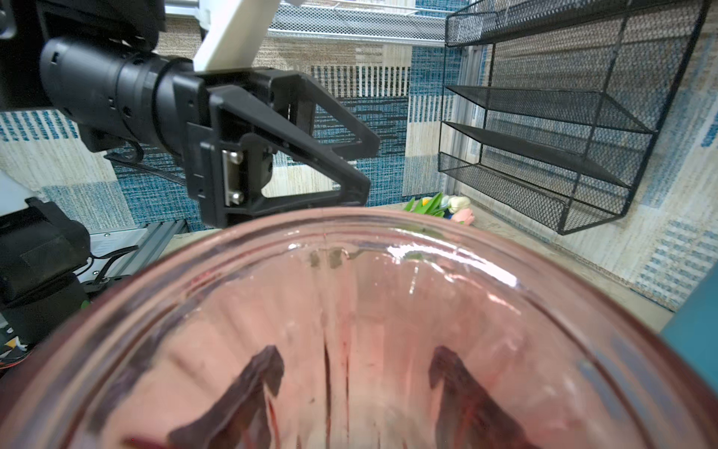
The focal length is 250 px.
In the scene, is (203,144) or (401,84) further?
(401,84)

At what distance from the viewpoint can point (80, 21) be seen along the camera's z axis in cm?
13.9

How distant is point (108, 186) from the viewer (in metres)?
0.546

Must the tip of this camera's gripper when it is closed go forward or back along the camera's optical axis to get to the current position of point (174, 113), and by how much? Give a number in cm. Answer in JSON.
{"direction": "forward", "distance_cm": 5.2}

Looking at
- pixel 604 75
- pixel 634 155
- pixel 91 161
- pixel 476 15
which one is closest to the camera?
pixel 634 155

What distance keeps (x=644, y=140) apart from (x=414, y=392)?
48.9 cm

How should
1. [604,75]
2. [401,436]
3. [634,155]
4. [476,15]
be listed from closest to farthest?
[401,436] → [634,155] → [604,75] → [476,15]

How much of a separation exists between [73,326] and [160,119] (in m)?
0.120

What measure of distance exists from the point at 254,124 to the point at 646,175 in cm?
53.9

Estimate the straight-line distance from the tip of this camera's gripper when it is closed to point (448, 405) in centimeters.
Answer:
5.0

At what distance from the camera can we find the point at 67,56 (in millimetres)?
145

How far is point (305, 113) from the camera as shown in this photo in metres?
0.209

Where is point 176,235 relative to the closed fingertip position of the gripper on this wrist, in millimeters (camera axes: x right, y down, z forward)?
(-383, -22, 448)

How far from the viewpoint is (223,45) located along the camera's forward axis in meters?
0.133

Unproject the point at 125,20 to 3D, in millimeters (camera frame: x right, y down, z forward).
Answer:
(-132, -109, 145)

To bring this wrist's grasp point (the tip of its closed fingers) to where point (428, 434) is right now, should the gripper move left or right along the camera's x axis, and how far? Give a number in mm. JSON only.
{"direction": "right", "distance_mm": 20}

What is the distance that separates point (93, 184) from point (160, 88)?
1.939 feet

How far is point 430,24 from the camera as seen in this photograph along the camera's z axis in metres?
0.558

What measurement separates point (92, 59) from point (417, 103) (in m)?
0.631

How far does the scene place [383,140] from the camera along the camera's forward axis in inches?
26.37

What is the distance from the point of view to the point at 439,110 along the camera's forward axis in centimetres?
67.8

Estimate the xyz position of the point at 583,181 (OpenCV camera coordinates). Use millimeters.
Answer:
(400, -66, 443)

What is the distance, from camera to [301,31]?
0.493 meters

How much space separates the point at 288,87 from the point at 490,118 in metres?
0.585

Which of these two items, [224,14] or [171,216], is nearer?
[224,14]

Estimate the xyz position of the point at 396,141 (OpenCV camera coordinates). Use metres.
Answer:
(0.112, -0.200, 0.679)

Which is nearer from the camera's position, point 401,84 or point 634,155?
point 634,155
